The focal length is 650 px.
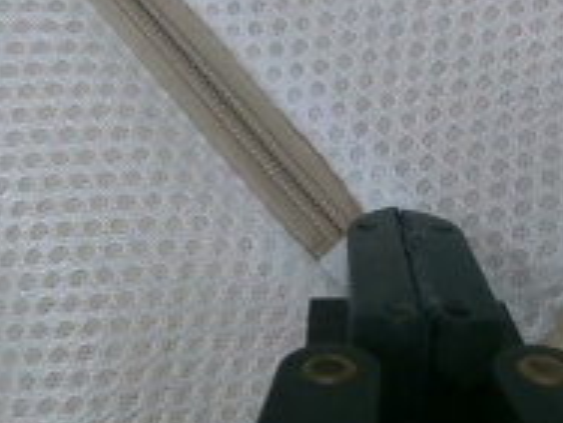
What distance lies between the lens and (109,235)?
0.106 meters

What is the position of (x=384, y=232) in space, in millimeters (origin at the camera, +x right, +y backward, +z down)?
(14, -88, 3)

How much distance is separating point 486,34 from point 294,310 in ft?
0.194

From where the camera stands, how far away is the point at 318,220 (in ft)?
0.335

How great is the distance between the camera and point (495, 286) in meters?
0.091

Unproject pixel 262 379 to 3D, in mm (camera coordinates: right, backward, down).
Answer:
(-3, -98, 25)

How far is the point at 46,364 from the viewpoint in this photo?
10.5cm

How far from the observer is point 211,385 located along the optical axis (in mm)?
100

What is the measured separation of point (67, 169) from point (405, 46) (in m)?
0.062

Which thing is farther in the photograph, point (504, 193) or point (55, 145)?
point (55, 145)

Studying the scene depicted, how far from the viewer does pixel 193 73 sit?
12.7 cm

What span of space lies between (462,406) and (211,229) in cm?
5.6

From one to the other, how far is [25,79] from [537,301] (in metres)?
0.100

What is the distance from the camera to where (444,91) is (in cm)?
10.1

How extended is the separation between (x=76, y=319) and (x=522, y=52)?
8.6 centimetres

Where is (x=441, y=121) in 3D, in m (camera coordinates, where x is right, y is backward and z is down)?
(0.024, -0.097, -0.014)

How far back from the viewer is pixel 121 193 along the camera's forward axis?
110 mm

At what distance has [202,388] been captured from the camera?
3.93 inches

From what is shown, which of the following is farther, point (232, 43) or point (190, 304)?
point (232, 43)

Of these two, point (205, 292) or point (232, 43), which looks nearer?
point (205, 292)

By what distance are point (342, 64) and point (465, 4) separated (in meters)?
0.024
